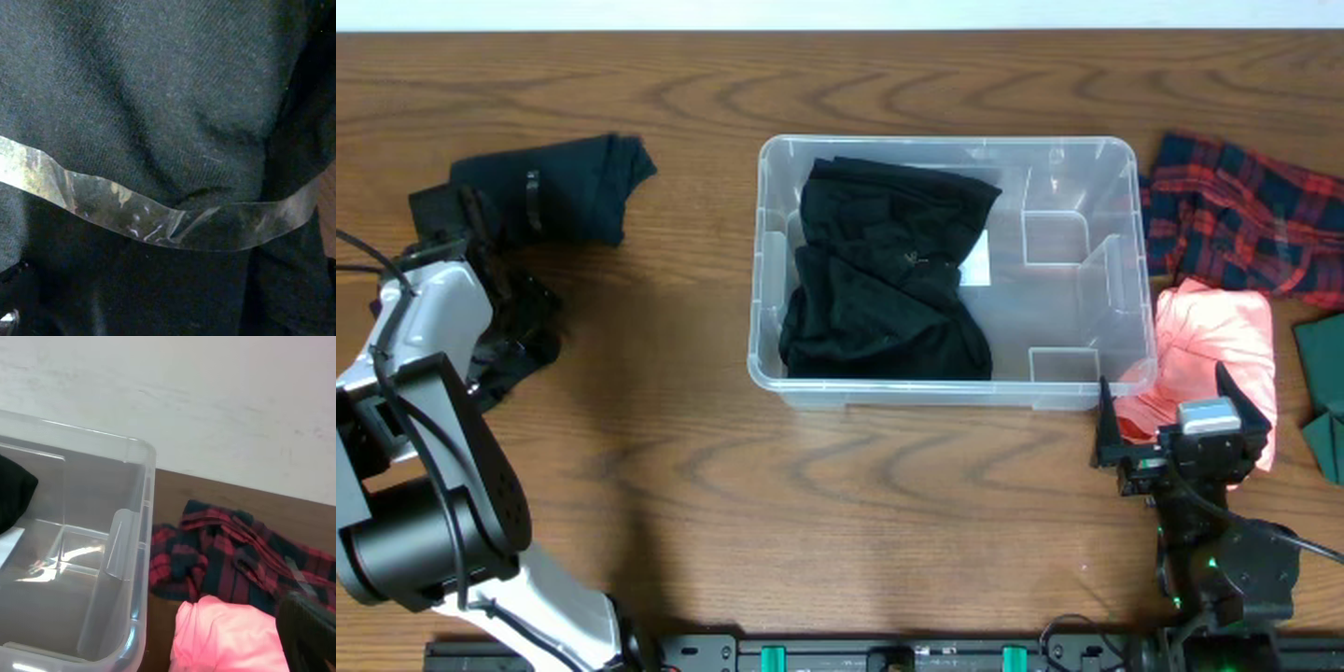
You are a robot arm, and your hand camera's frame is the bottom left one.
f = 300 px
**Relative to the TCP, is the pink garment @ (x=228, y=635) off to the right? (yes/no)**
yes

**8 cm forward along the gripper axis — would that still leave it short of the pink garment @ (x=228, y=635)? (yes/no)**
yes

